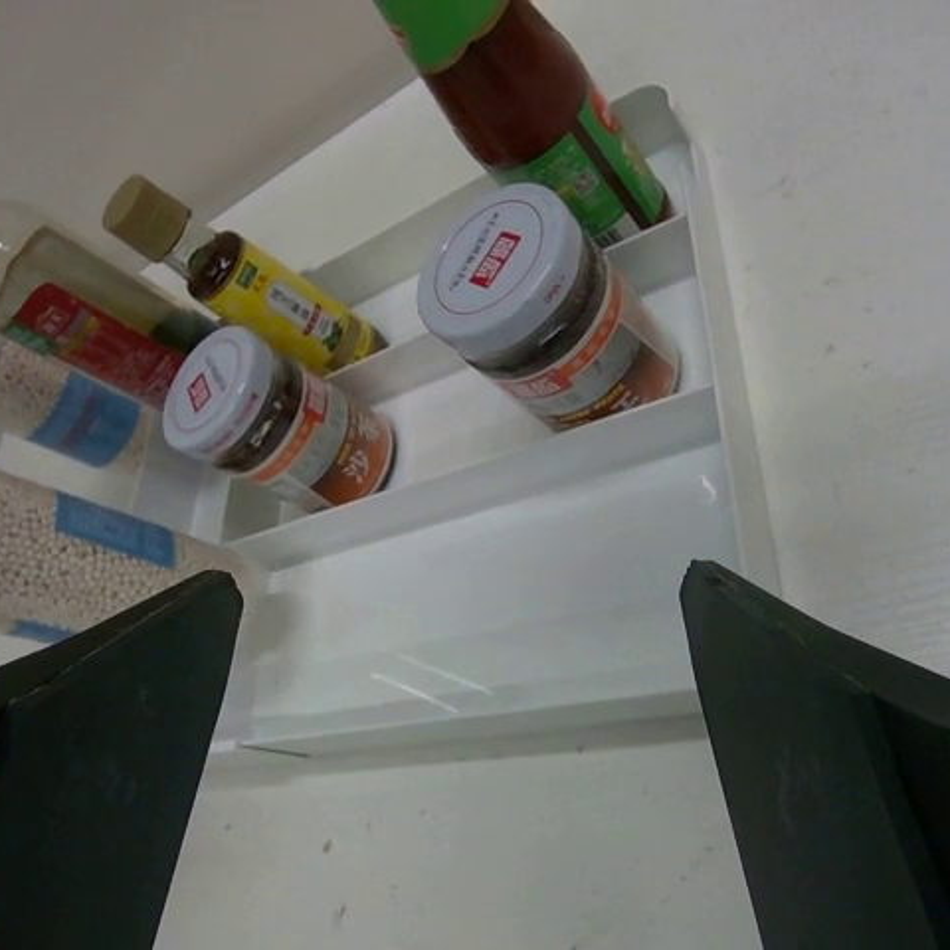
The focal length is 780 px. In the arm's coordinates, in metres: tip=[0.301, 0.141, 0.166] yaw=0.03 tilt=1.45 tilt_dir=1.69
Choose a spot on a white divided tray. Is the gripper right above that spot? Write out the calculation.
White divided tray: at (495, 594)
Going straight down, the gripper lands at: (744, 727)
Gap right in the image: about -0.093 m
Gap up in the image: about 0.069 m
Image right, in the arm's axes = (cos(yaw), sin(yaw)) = (cos(0.03), sin(0.03)) = (1.000, 0.030)
Image up, in the arm's axes = (-sin(yaw), cos(yaw)) = (-0.030, 1.000)
Move = gap right * image right + gap up * image up = -0.093 * (1.000, 0.030) + 0.069 * (-0.030, 1.000) = (-0.095, 0.066) m
Goal = tip + move = (0.301, 0.141) + (-0.095, 0.066) = (0.206, 0.207) m
Length of the move = sqrt((-0.095)^2 + 0.066^2) = 0.116 m
Lined up (within 0.02 m)? 0.116 >= 0.02, so no
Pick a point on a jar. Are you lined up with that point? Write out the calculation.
Jar: at (517, 291)
Going straight down, the gripper lands at: (744, 727)
Gap right in the image: about -0.011 m
Gap up in the image: about 0.117 m
Image right, in the arm's axes = (cos(yaw), sin(yaw)) = (cos(0.03), sin(0.03)) = (1.000, 0.030)
Image up, in the arm's axes = (-sin(yaw), cos(yaw)) = (-0.030, 1.000)
Move = gap right * image right + gap up * image up = -0.011 * (1.000, 0.030) + 0.117 * (-0.030, 1.000) = (-0.015, 0.117) m
Goal = tip + move = (0.301, 0.141) + (-0.015, 0.117) = (0.286, 0.258) m
Length of the move = sqrt((-0.015)^2 + 0.117^2) = 0.118 m
Lined up (within 0.02 m)? 0.118 >= 0.02, so no
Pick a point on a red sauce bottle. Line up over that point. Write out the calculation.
Red sauce bottle: at (509, 80)
Going straight down, the gripper lands at: (744, 727)
Gap right in the image: about 0.002 m
Gap up in the image: about 0.194 m
Image right, in the arm's axes = (cos(yaw), sin(yaw)) = (cos(0.03), sin(0.03)) = (1.000, 0.030)
Image up, in the arm's axes = (-sin(yaw), cos(yaw)) = (-0.030, 1.000)
Move = gap right * image right + gap up * image up = 0.002 * (1.000, 0.030) + 0.194 * (-0.030, 1.000) = (-0.004, 0.194) m
Goal = tip + move = (0.301, 0.141) + (-0.004, 0.194) = (0.297, 0.335) m
Length of the move = sqrt((-0.004)^2 + 0.194^2) = 0.194 m
Lined up before the move (within 0.02 m)? 0.194 >= 0.02, so no
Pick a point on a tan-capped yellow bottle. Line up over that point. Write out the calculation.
Tan-capped yellow bottle: at (246, 285)
Going straight down, the gripper lands at: (744, 727)
Gap right in the image: about -0.157 m
Gap up in the image: about 0.207 m
Image right, in the arm's axes = (cos(yaw), sin(yaw)) = (cos(0.03), sin(0.03)) = (1.000, 0.030)
Image up, in the arm's axes = (-sin(yaw), cos(yaw)) = (-0.030, 1.000)
Move = gap right * image right + gap up * image up = -0.157 * (1.000, 0.030) + 0.207 * (-0.030, 1.000) = (-0.163, 0.202) m
Goal = tip + move = (0.301, 0.141) + (-0.163, 0.202) = (0.138, 0.343) m
Length of the move = sqrt((-0.163)^2 + 0.202^2) = 0.260 m
Lined up before the move (within 0.02 m)? 0.260 >= 0.02, so no
